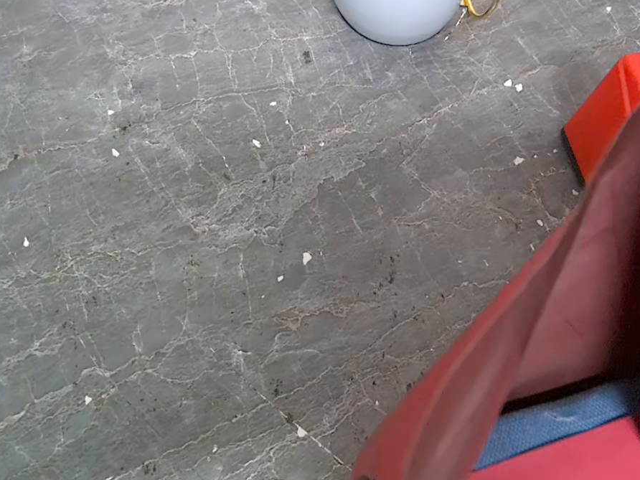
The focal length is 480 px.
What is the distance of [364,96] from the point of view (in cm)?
28.7

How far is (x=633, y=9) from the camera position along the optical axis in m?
0.32

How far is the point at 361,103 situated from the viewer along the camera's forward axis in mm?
286

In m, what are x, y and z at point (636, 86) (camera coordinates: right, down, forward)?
(0.156, -0.070, 0.215)

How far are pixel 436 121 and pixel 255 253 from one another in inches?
5.12

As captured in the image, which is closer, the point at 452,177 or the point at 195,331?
the point at 195,331

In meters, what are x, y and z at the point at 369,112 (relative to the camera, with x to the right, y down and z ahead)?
(0.031, -0.071, 0.284)

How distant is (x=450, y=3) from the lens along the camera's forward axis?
0.910 ft

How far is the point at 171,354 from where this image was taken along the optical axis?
0.766ft

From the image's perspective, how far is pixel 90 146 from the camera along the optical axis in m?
0.27

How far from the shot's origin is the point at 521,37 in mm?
308

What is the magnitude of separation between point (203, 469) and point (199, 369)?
0.04 meters

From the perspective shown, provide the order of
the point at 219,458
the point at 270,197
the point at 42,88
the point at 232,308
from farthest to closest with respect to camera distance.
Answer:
the point at 42,88 > the point at 270,197 > the point at 232,308 > the point at 219,458

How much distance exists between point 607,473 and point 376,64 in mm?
248

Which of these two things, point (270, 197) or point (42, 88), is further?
point (42, 88)

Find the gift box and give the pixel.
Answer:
(560, 421)

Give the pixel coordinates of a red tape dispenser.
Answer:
[615,114]

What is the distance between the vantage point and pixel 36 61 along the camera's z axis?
0.29m

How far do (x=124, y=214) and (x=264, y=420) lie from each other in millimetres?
120
